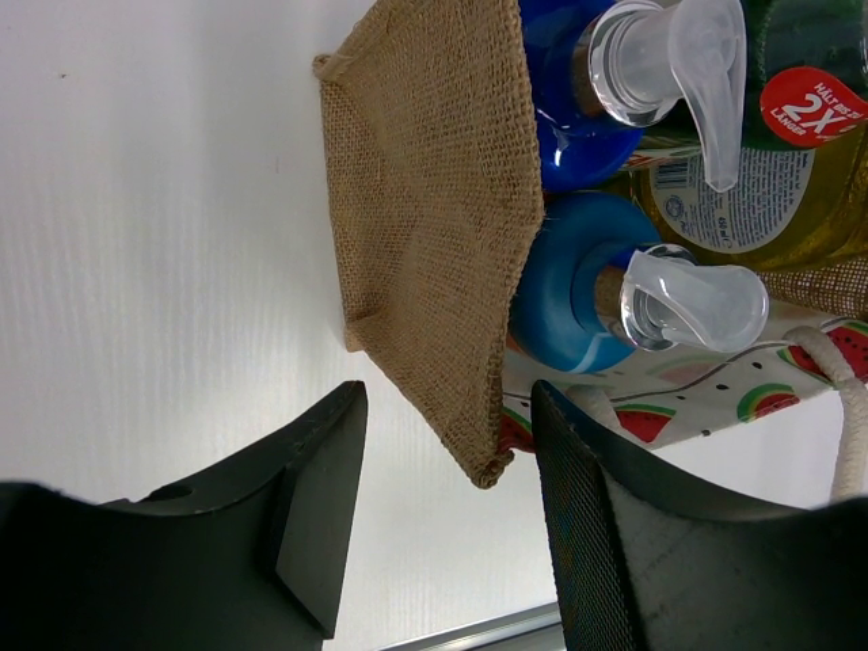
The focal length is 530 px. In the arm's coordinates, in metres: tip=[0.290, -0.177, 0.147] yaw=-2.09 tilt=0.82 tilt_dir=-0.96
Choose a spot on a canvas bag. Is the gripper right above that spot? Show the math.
Canvas bag: pixel (429, 128)
Where the gripper would land: (359, 341)
Error right in the image: about 0.008 m
Error up in the image: about 0.078 m
Image right, in the arm's axes = (cos(yaw), sin(yaw)) = (cos(-2.09), sin(-2.09)) = (-0.496, -0.868)
Image up, in the arm's axes = (-sin(yaw), cos(yaw)) = (0.868, -0.496)
Move = error right * image right + error up * image up = 0.008 * (-0.496, -0.868) + 0.078 * (0.868, -0.496) = (0.064, -0.046) m
Target = tip + move = (0.290, -0.177) + (0.064, -0.046) = (0.354, -0.223) m
Length of the move = sqrt(0.064^2 + (-0.046)^2) = 0.079 m
Lined up (within 0.02 m)? 0.079 >= 0.02, so no
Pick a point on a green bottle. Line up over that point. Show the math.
Green bottle: pixel (806, 95)
Where the gripper would land: (359, 341)
Error right in the image: about 0.092 m
Error up in the image: about 0.081 m
Image right, in the arm's axes = (cos(yaw), sin(yaw)) = (cos(-2.09), sin(-2.09)) = (-0.496, -0.868)
Image up, in the arm's axes = (-sin(yaw), cos(yaw)) = (0.868, -0.496)
Move = error right * image right + error up * image up = 0.092 * (-0.496, -0.868) + 0.081 * (0.868, -0.496) = (0.025, -0.120) m
Target = tip + move = (0.290, -0.177) + (0.025, -0.120) = (0.315, -0.297) m
Length of the move = sqrt(0.025^2 + (-0.120)^2) = 0.123 m
Lined up already (within 0.02 m)? 0.123 >= 0.02, so no
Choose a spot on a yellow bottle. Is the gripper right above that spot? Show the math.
Yellow bottle: pixel (794, 210)
Where the gripper would land: (359, 341)
Error right in the image: about 0.177 m
Error up in the image: about 0.056 m
Image right, in the arm's axes = (cos(yaw), sin(yaw)) = (cos(-2.09), sin(-2.09)) = (-0.496, -0.868)
Image up, in the arm's axes = (-sin(yaw), cos(yaw)) = (0.868, -0.496)
Move = error right * image right + error up * image up = 0.177 * (-0.496, -0.868) + 0.056 * (0.868, -0.496) = (-0.039, -0.181) m
Target = tip + move = (0.290, -0.177) + (-0.039, -0.181) = (0.251, -0.358) m
Length of the move = sqrt((-0.039)^2 + (-0.181)^2) = 0.185 m
Lined up (within 0.02 m)? 0.185 >= 0.02, so no
